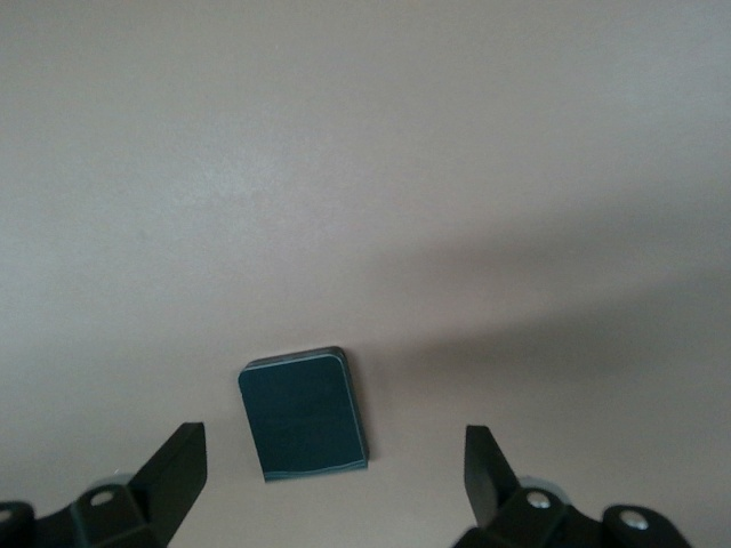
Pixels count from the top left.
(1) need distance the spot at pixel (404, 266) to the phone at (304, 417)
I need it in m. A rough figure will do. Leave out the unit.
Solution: 0.12
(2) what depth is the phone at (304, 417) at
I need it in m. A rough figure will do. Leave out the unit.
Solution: 0.29
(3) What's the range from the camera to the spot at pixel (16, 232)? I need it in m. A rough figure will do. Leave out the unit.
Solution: 0.30
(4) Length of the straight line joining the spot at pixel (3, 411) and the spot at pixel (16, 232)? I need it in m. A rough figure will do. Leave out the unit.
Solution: 0.13
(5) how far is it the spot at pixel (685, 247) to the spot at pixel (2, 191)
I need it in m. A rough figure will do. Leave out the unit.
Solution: 0.44
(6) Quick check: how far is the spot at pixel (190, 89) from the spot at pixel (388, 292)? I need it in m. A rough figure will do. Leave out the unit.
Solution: 0.18
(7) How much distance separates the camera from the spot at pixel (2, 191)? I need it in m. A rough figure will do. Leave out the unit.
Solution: 0.30
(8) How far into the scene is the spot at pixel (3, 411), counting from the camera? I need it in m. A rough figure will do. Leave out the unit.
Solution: 0.32
